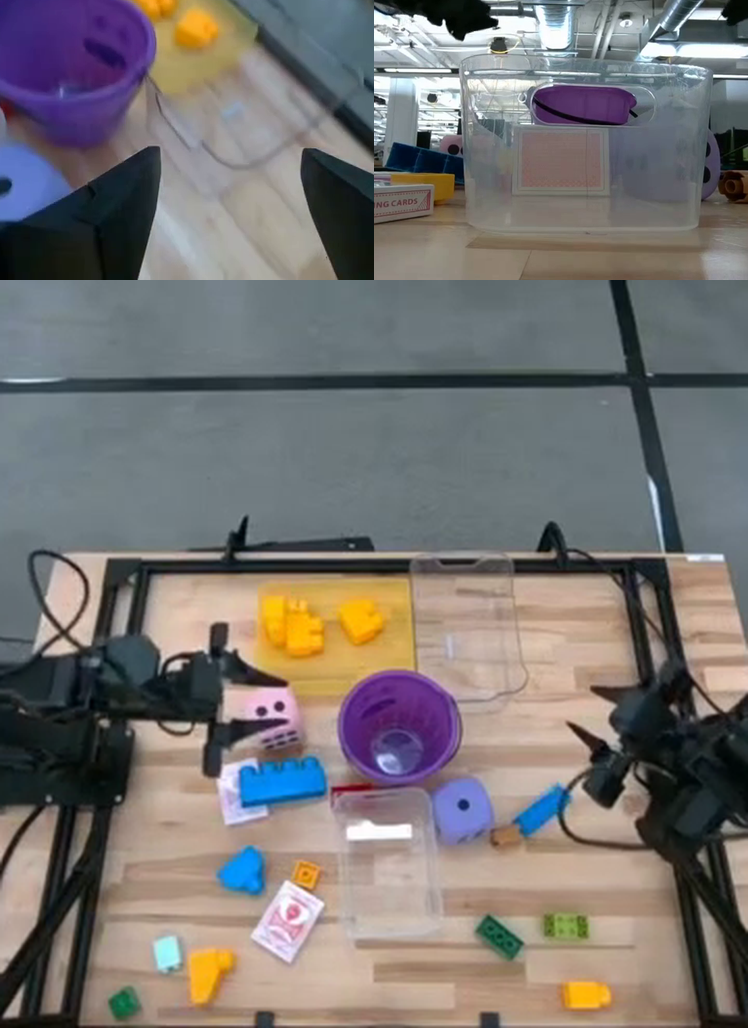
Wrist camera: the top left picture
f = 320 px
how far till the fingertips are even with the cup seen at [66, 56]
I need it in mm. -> The cup seen at [66, 56]: 298 mm.
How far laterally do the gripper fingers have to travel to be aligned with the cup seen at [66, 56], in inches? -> Approximately 7.2 in to the left.
